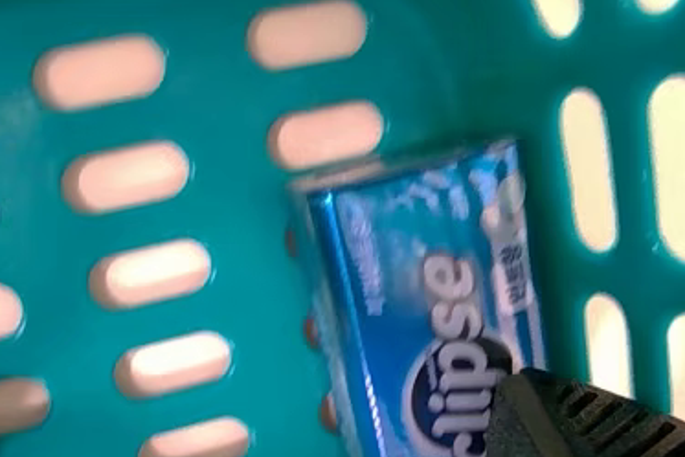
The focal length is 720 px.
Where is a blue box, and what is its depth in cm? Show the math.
Pixel: (425, 336)
Opposite edges: (332, 381), (544, 348)
Span in the image = √((544 - 332)² + (381 - 348)²) = 215 px
Physical span ≈ 3.9 cm
Depth = focal length × physical span / span in the image = 720 × 3.9 / 215 = 13.1 cm
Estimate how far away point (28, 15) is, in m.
0.120
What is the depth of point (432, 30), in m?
0.132
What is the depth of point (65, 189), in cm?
12.9
